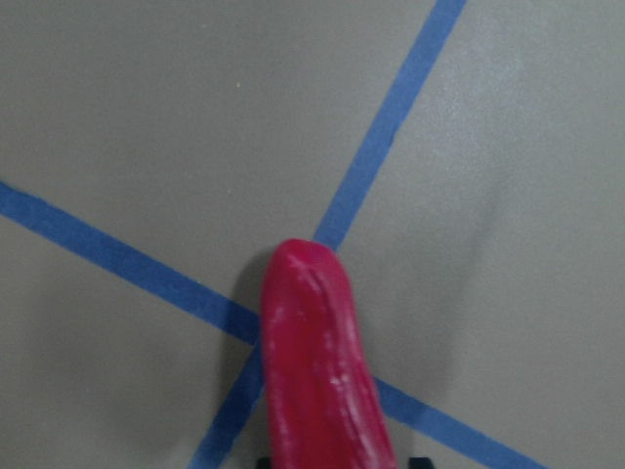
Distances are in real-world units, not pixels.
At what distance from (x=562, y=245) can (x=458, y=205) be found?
0.146ft

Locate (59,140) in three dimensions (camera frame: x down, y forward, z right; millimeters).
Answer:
(-31, 148, -83)

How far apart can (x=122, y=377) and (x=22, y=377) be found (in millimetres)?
31

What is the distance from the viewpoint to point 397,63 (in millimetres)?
164

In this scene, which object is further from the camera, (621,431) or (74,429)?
(621,431)

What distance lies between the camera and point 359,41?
162 millimetres

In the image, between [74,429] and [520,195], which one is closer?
[74,429]

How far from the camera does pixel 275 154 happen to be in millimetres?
157

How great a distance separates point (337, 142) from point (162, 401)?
107 millimetres

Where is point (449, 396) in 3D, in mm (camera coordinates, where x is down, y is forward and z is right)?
(59, 166, 50)

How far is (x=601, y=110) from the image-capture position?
176 mm

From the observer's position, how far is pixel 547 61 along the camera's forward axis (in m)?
0.173

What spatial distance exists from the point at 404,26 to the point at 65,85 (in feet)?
0.389

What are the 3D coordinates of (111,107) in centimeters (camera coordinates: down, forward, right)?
(-4.3, 15.0, -6.7)

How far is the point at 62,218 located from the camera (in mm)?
148

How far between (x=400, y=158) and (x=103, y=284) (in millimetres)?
111

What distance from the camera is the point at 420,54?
0.543 feet

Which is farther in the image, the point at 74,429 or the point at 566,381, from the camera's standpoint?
the point at 566,381

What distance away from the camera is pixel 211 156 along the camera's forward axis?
0.155 metres

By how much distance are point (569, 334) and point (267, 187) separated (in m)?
0.128

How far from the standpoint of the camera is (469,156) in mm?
168
